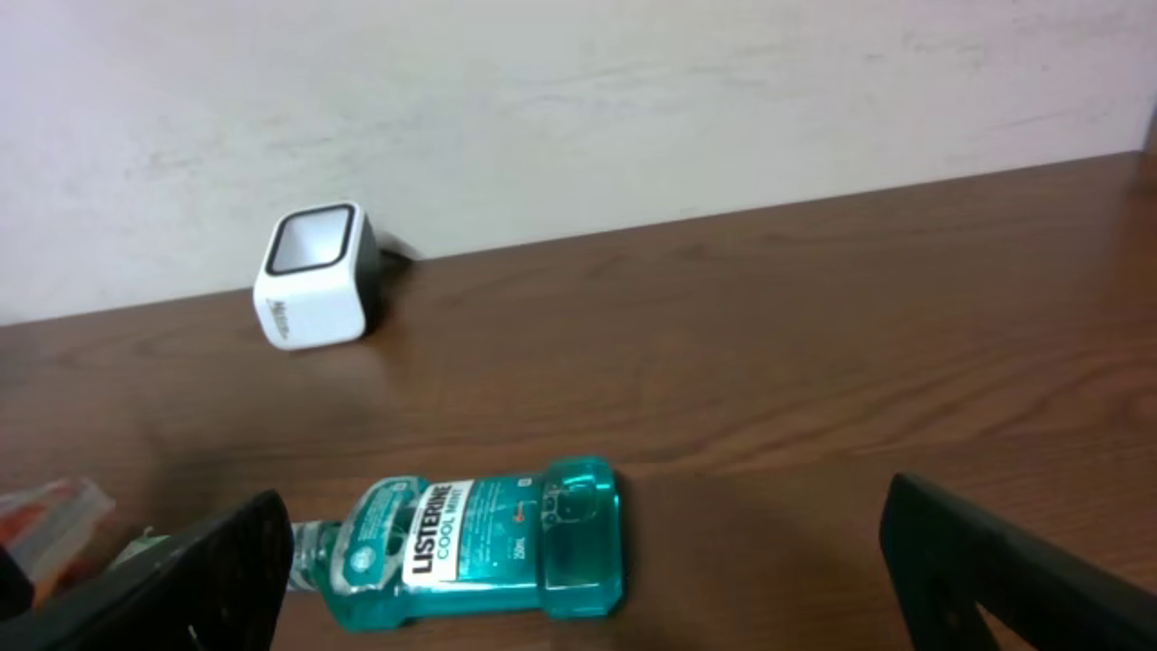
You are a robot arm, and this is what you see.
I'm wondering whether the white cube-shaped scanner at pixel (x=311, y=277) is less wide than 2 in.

No.

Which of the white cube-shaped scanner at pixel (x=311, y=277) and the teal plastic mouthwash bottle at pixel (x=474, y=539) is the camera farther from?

The white cube-shaped scanner.

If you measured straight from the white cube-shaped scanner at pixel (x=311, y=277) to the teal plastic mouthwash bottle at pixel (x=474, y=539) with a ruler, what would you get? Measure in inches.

12 in.

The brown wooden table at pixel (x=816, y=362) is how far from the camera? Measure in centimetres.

37 cm.

